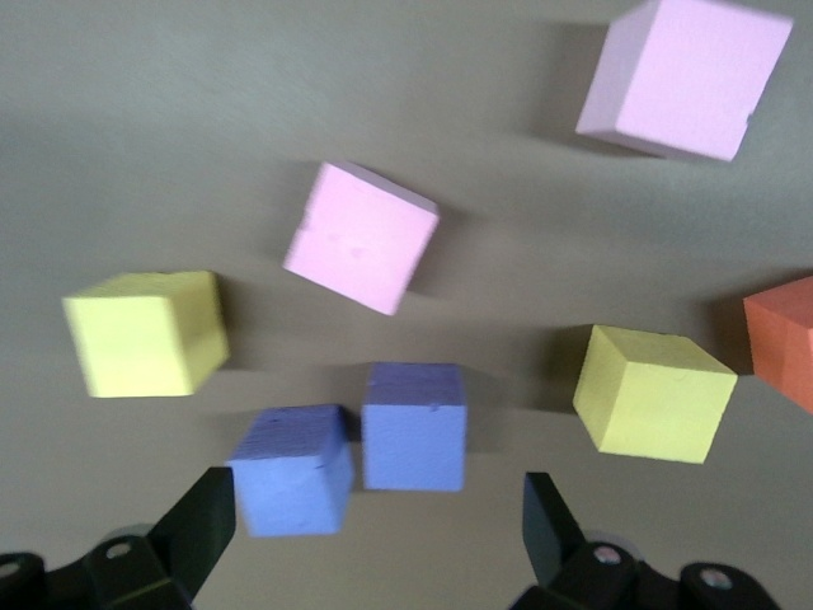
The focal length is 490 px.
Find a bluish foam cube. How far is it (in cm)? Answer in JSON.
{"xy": [292, 464], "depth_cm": 29.8}
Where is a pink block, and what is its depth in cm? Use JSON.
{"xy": [684, 69], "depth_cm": 22.1}
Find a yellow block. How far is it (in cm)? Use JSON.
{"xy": [147, 333], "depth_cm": 27.4}
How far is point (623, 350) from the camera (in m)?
0.286
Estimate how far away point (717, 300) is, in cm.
31.8
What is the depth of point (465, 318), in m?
0.328
